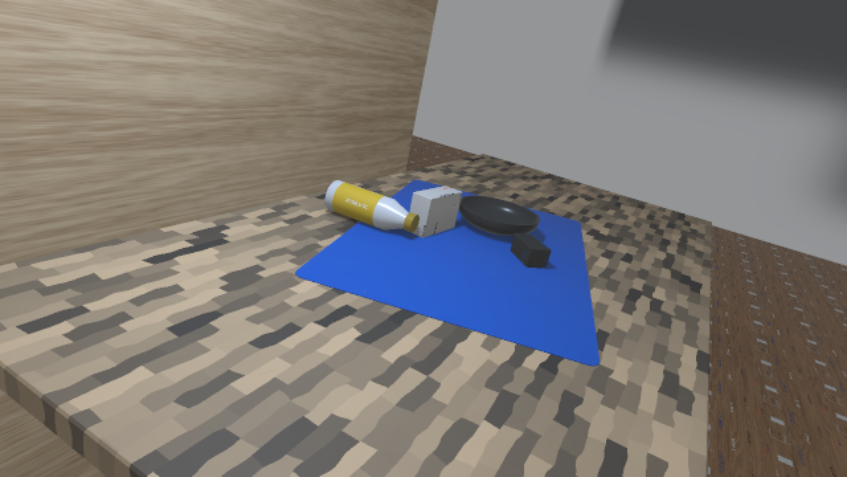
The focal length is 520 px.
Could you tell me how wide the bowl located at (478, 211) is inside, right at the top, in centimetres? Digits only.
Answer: 14.9
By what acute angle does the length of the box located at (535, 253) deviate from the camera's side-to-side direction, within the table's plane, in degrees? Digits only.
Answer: 74
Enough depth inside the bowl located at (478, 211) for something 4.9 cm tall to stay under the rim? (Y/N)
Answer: N
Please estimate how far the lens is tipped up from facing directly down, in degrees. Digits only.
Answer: 69
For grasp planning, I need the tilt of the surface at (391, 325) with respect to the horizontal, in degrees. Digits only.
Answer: 0
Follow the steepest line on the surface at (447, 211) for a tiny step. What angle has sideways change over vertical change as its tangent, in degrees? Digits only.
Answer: 0
